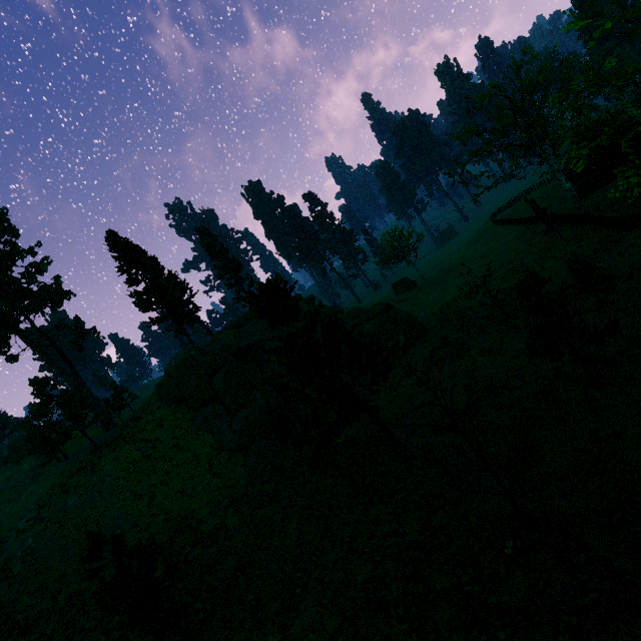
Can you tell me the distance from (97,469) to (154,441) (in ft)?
19.0

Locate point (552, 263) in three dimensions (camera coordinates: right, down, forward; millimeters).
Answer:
(21579, -5267, 29828)

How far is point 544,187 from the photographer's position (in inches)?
2457

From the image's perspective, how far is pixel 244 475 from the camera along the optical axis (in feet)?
75.3

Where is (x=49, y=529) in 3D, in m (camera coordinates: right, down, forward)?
(-20.37, 15.70, 24.09)

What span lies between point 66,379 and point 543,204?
7884cm

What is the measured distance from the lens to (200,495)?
22.8 m

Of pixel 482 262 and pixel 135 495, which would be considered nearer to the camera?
pixel 135 495

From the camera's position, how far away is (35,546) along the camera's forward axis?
76.6ft

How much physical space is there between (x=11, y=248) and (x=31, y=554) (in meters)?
35.3

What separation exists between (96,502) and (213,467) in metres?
9.46

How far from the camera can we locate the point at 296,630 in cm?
1166

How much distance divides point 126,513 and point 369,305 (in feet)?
146

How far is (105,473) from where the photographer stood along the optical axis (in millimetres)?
26047

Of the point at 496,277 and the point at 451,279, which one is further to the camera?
the point at 451,279

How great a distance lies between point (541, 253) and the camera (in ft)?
106

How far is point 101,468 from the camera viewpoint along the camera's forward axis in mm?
26719

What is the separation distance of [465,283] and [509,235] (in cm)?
1502

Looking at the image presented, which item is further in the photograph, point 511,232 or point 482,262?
point 511,232

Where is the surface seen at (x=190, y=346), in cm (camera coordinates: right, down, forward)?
(-1095, 216, 2706)

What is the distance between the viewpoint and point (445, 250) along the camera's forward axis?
252 feet

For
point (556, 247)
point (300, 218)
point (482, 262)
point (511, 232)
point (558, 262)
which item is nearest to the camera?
point (558, 262)

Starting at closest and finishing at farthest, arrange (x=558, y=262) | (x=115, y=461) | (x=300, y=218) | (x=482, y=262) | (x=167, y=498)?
(x=167, y=498) < (x=115, y=461) < (x=558, y=262) < (x=482, y=262) < (x=300, y=218)
